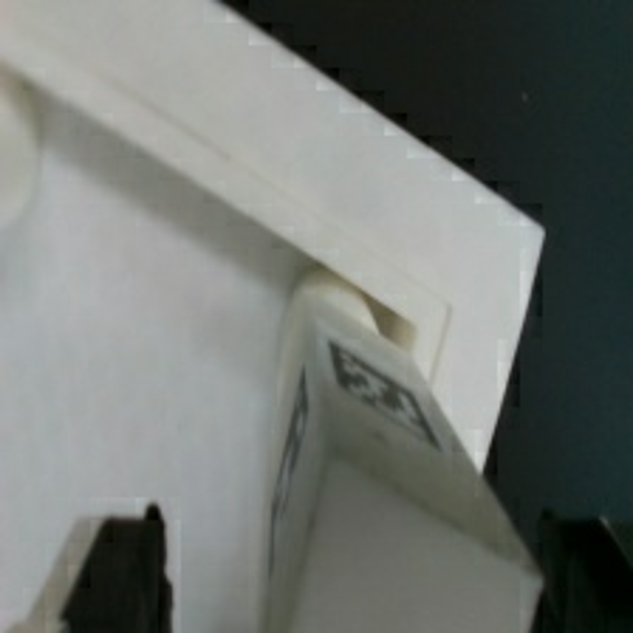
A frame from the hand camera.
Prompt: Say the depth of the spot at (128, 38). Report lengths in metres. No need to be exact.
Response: 0.11 metres.

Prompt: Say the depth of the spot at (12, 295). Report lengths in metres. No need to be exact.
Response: 0.15 metres.

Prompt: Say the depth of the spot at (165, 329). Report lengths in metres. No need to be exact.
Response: 0.15 metres.

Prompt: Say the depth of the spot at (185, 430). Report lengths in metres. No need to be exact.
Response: 0.16 metres.

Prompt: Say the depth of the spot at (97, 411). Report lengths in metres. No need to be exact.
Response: 0.15 metres.

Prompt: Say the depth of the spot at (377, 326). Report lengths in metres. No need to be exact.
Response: 0.14 metres.

